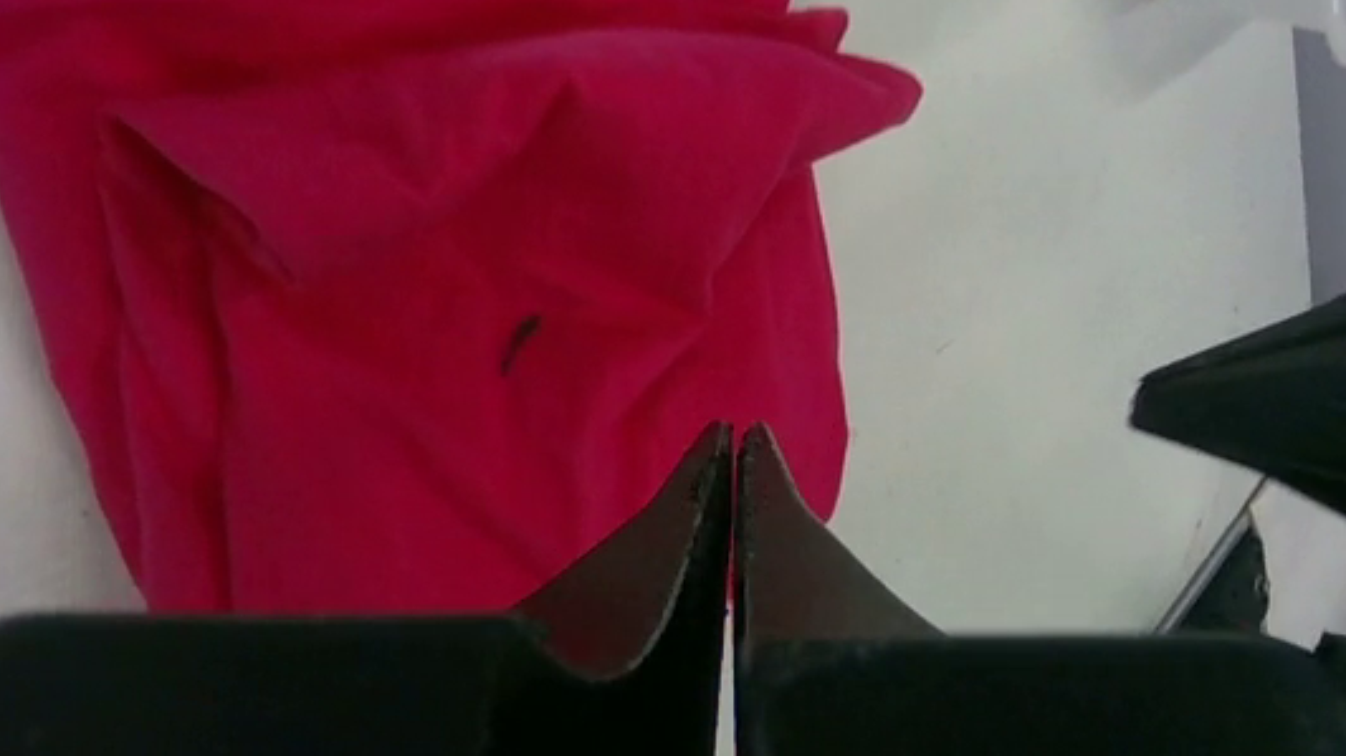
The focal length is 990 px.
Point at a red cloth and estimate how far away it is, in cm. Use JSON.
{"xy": [226, 89], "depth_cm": 19.9}
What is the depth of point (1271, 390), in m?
0.198
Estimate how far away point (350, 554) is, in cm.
22.2
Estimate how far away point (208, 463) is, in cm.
20.9
